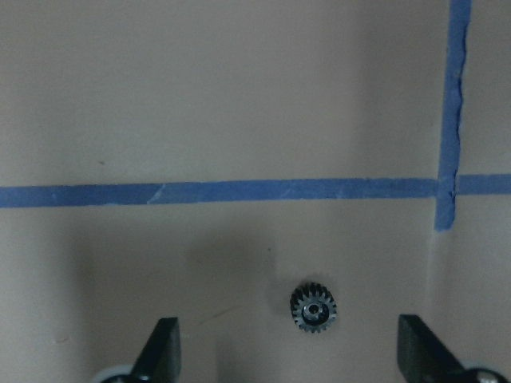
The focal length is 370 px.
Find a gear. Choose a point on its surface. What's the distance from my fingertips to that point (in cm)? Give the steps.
Where the fingertips would meet: pixel (286, 325), depth ≈ 16.0 cm
Gear: pixel (313, 303), depth ≈ 17.9 cm
Ahead = object depth - fingertip depth = 17.9 - 16.0 = 1.9 cm
Right of the fingertips ≈ 1.5 cm
Down from the fingertips ≈ -0.4 cm
Distance = √(ahead² + right² + down²) = √(1.9² + 1.5² + (-0.4)²) = 2.5 cm
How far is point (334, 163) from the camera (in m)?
0.17
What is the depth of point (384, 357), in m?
0.19
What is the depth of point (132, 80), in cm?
16.6
